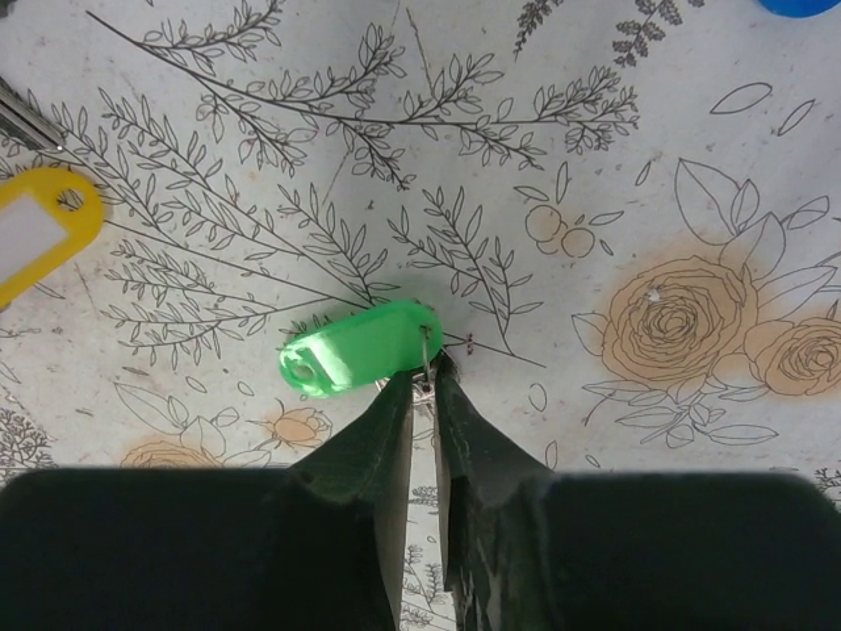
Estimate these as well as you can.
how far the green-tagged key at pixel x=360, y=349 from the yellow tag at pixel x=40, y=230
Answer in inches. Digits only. 3.3
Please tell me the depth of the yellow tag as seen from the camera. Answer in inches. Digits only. 4.8
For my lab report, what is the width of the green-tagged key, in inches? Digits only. 0.8
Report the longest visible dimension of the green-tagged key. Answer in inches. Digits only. 1.9
